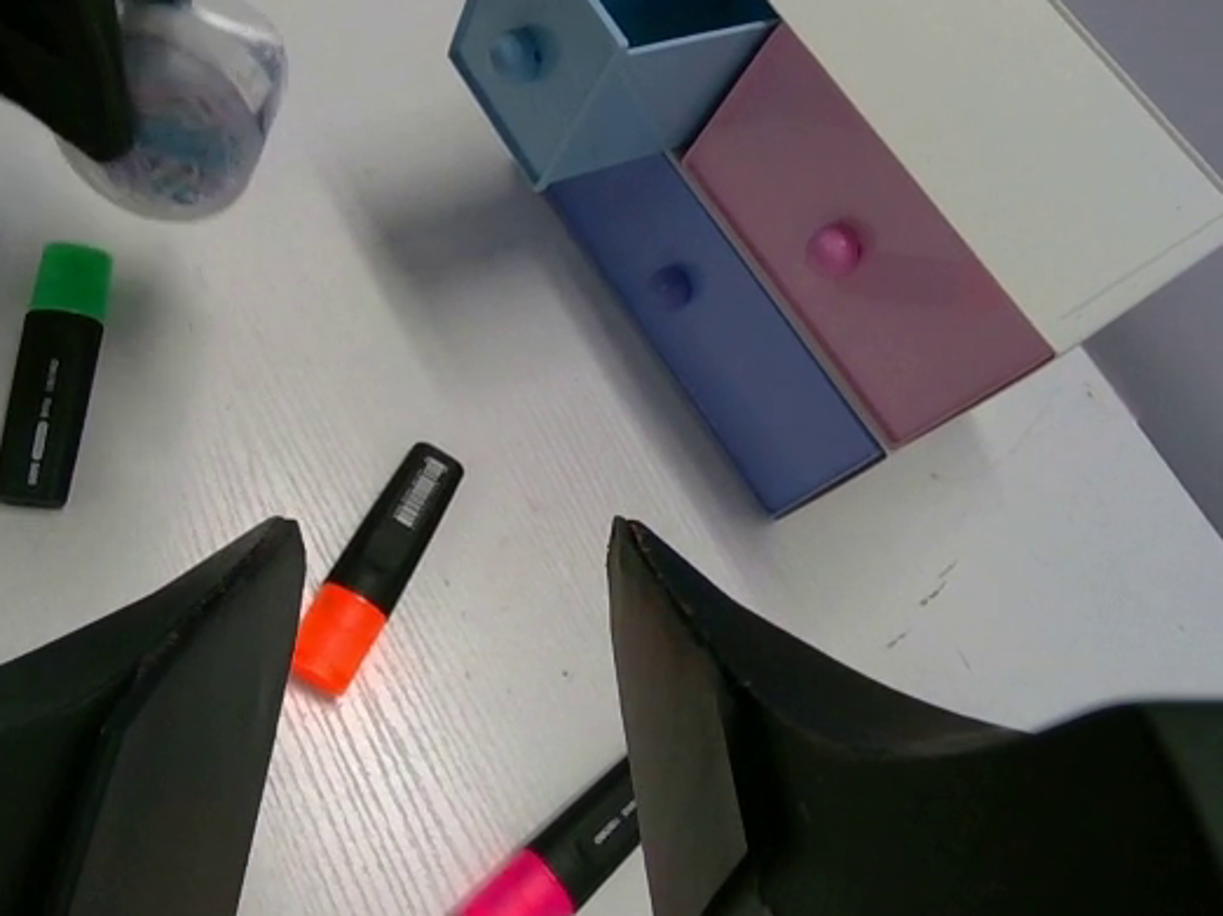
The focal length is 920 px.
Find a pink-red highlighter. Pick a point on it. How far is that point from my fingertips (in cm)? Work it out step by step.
Where the fingertips would meet: at (453, 542), depth ≈ 14.9 cm
Pink-red highlighter: at (521, 907), depth ≈ 30.5 cm
Ahead = object depth - fingertip depth = 30.5 - 14.9 = 15.6 cm
Right of the fingertips ≈ 1.6 cm
Down from the fingertips ≈ 14.0 cm
Straight-line distance = sqrt(ahead^2 + right^2 + down^2) = sqrt(15.6^2 + 1.6^2 + 14.0^2) = 21.0 cm
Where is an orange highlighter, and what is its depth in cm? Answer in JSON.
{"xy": [343, 624], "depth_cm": 32.6}
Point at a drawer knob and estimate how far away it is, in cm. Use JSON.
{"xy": [832, 249], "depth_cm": 33.9}
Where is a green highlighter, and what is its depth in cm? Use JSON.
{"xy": [62, 322], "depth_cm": 34.0}
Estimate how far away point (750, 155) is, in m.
0.362
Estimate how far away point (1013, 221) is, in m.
0.318
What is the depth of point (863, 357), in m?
0.357
